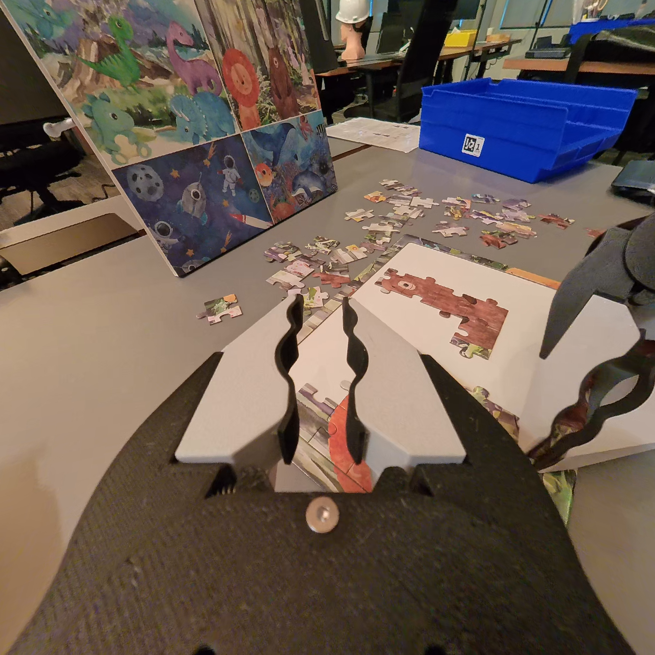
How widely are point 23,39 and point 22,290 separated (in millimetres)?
229

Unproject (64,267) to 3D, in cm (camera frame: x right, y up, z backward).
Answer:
(-31.5, 7.2, -33.0)

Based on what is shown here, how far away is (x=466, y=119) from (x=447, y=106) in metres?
0.051

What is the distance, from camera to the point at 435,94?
520mm

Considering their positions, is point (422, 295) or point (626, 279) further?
point (422, 295)

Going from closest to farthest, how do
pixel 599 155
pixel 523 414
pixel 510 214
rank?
1. pixel 523 414
2. pixel 510 214
3. pixel 599 155

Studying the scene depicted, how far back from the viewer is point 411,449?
6.5 centimetres

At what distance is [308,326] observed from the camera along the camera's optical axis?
0.255 meters

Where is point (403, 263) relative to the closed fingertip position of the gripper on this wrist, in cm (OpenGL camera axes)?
(8.8, 6.0, -16.6)

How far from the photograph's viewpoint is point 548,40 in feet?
4.606

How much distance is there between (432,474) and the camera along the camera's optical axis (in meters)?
0.061

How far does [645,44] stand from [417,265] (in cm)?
156.3

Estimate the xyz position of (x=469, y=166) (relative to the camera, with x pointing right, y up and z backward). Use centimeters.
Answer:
(27.2, 30.9, -52.7)

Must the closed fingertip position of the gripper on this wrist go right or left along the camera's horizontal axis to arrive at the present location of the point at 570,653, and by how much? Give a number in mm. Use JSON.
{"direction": "right", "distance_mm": 32}

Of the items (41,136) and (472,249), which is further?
(41,136)

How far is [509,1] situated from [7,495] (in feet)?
25.086

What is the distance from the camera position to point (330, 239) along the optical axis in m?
0.357

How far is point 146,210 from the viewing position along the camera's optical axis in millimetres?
271

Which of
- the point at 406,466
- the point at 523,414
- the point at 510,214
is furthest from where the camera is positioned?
the point at 510,214

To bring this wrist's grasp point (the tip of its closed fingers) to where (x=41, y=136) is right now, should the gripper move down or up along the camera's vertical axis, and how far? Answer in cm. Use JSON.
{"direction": "up", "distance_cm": 101.9}

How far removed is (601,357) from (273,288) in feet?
0.844

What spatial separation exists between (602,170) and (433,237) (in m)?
0.419

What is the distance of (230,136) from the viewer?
1.036ft

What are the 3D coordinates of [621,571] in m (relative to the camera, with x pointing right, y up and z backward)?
(0.146, -0.122, -0.137)

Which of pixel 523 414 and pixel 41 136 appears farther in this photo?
pixel 41 136

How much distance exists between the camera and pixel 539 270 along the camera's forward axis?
0.304m

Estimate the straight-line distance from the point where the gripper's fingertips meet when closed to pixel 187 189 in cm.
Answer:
24.5
